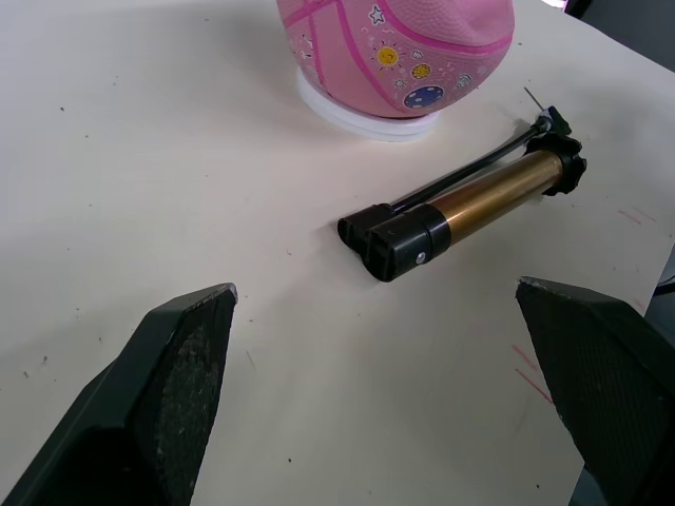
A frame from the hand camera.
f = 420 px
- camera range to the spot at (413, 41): 21.3 centimetres.
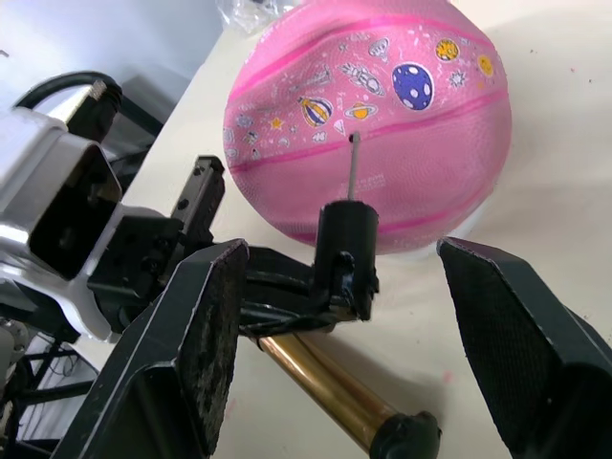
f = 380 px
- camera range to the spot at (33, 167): 11.6 centimetres.
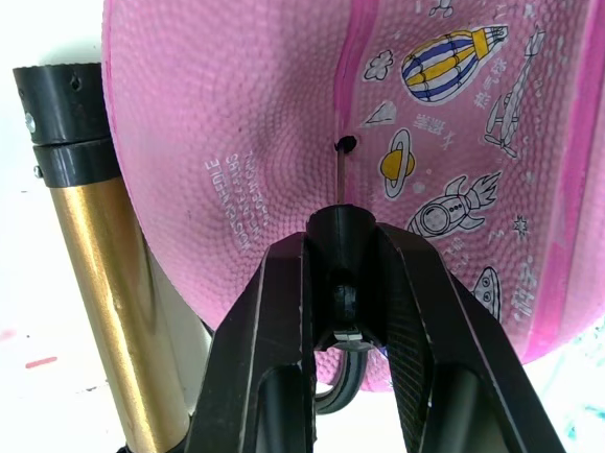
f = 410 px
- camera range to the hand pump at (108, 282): 14.1 centimetres.
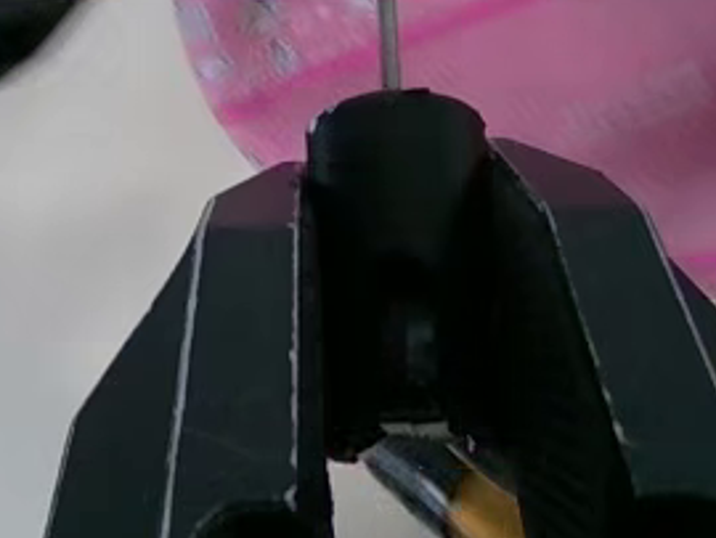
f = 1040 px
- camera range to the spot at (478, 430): 8.8 centimetres.
